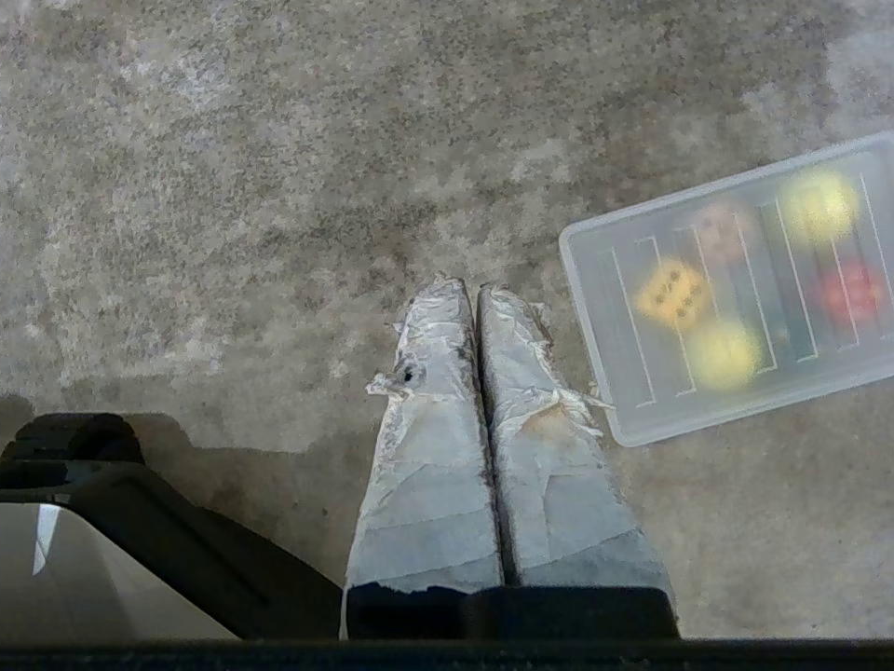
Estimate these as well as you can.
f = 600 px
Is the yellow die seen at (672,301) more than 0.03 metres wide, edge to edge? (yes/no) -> yes
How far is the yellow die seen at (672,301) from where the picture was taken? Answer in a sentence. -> The distance from the camera to the yellow die seen at (672,301) is 0.499 metres.
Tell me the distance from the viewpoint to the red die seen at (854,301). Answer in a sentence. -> The z-distance from the camera to the red die seen at (854,301) is 0.482 metres.
